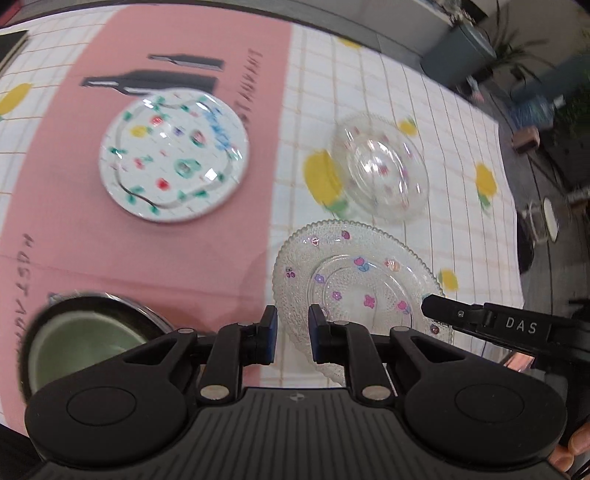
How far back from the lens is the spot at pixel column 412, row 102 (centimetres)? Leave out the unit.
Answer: 39.8
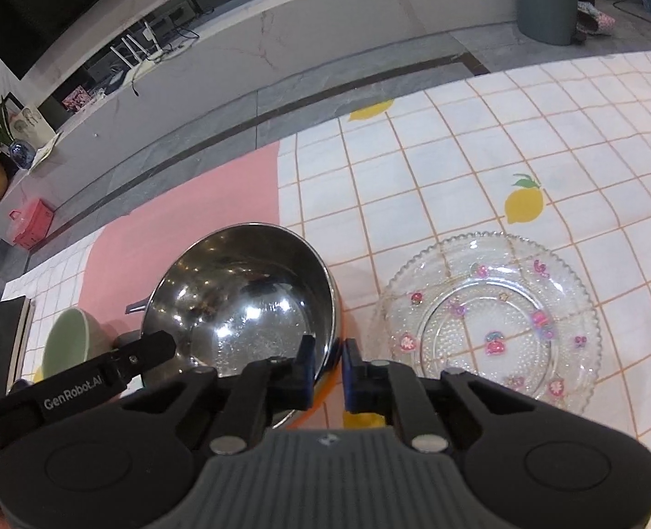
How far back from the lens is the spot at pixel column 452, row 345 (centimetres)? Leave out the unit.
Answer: 20.1
